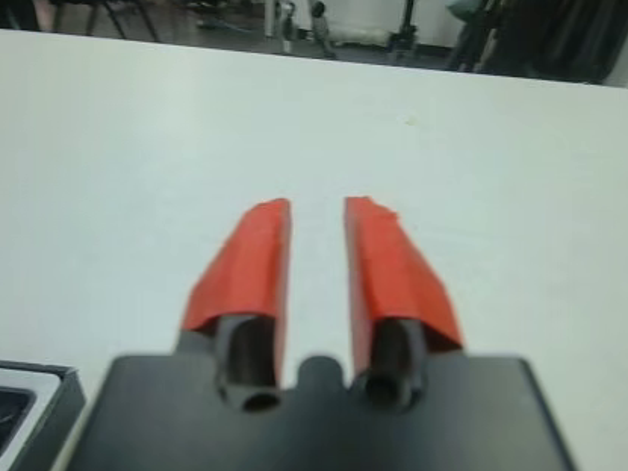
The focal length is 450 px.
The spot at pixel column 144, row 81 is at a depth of 0.52 metres.
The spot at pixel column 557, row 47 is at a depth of 2.05 metres.
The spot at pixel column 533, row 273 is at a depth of 0.27 metres.
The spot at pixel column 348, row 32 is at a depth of 3.10 metres.
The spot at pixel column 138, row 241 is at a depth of 0.27 metres.
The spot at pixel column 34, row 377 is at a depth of 0.16 metres.
